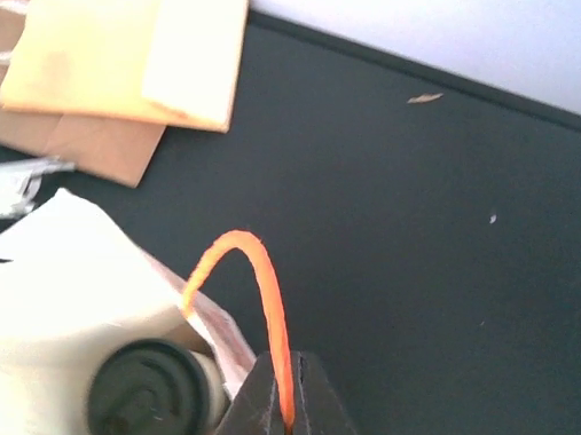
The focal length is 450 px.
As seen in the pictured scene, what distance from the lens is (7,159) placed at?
50.7 cm

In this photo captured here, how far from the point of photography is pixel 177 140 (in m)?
0.517

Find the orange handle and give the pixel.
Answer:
(276, 308)

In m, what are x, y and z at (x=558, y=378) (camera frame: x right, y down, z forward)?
(0.251, 0.151, 0.424)

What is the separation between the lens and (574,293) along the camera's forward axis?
453 millimetres

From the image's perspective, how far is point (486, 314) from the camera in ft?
1.460

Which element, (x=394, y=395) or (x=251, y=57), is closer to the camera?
(x=394, y=395)

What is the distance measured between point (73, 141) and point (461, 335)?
0.460 metres

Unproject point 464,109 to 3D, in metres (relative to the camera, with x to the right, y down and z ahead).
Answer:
(0.205, -0.128, 0.533)

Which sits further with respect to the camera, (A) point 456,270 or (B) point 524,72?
(B) point 524,72

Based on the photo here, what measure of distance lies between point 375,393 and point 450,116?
0.322 meters

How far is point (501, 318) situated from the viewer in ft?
1.456

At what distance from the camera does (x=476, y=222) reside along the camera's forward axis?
0.480m

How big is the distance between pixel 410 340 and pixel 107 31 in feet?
1.618

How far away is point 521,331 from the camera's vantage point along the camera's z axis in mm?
440

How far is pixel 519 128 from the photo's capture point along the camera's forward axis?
52.4 cm

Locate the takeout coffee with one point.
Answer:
[148,405]

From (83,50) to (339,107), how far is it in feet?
1.029

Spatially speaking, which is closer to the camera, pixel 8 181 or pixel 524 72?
pixel 8 181
